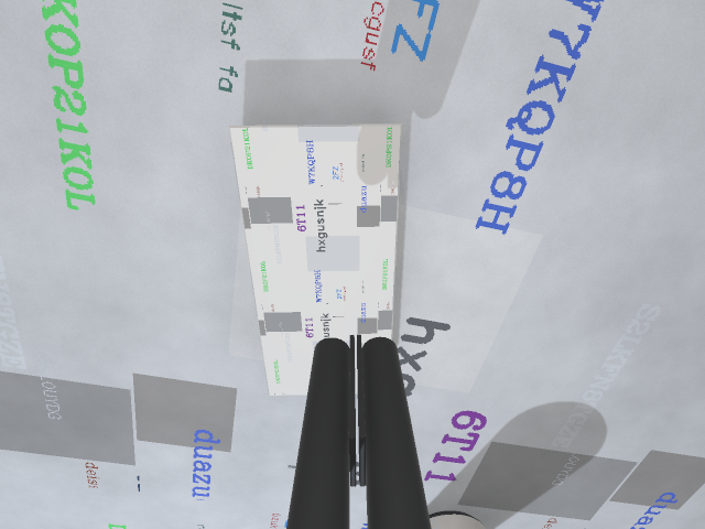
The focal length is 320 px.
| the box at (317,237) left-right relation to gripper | left |
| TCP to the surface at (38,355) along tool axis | 64 millimeters |
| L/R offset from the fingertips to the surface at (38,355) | left by 193 millimeters |
